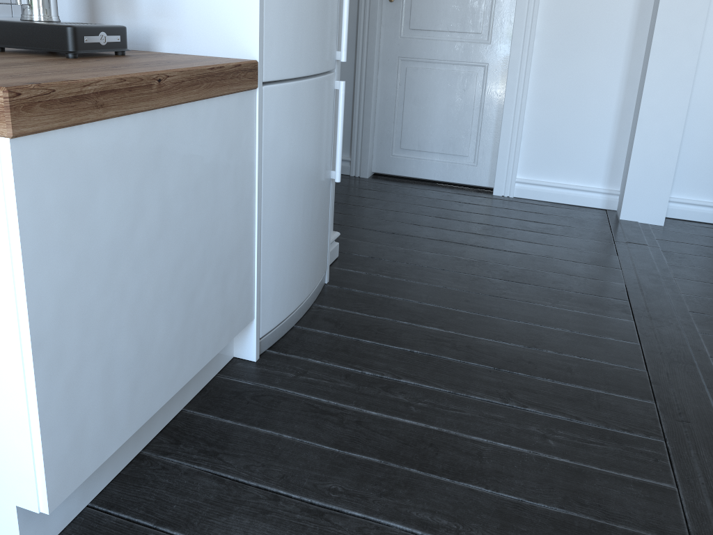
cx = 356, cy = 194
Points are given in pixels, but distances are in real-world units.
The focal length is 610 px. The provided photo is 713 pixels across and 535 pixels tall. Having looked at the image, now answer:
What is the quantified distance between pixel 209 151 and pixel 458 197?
242cm

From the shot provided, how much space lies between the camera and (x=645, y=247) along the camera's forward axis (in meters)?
2.96

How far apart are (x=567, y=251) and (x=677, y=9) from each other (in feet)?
4.42

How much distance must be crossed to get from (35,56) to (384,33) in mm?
2685

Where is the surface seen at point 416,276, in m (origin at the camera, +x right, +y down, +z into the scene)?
(0.24, 0.33, 2.49)

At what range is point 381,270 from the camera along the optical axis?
2527 millimetres

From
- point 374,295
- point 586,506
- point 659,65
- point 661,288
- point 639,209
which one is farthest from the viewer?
point 639,209

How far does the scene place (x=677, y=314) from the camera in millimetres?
2278

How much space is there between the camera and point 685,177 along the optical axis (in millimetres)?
3410

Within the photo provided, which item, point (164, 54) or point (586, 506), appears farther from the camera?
point (164, 54)

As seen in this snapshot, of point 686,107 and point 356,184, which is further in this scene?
point 356,184

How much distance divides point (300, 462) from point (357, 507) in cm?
19

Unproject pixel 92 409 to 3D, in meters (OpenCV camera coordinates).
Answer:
(-0.49, 0.40, 1.14)

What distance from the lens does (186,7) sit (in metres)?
1.60

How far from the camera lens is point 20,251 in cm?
93

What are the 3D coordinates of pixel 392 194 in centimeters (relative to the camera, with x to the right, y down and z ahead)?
(21, 0, 363)

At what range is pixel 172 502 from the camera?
4.22 ft

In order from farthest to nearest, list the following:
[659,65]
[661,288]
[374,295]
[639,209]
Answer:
[639,209], [659,65], [661,288], [374,295]

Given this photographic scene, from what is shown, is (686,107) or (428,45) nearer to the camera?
(686,107)

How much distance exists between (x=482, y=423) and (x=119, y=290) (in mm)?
980

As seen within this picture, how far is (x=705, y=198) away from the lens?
340 cm

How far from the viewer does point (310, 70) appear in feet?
6.08

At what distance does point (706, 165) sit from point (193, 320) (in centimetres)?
303
